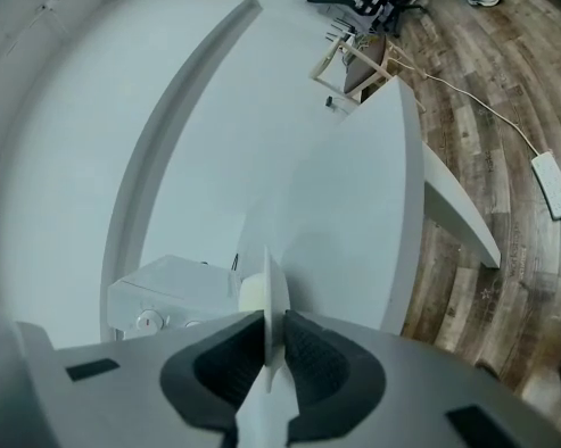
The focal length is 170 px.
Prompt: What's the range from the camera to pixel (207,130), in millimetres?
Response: 901 millimetres

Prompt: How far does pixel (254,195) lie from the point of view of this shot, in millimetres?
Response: 982 millimetres

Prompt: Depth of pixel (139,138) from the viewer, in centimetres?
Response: 66.5 centimetres

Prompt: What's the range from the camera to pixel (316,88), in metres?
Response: 1.126 metres

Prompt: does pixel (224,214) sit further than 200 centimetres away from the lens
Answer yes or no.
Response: no

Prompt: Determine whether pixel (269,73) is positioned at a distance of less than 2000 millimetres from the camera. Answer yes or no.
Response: yes

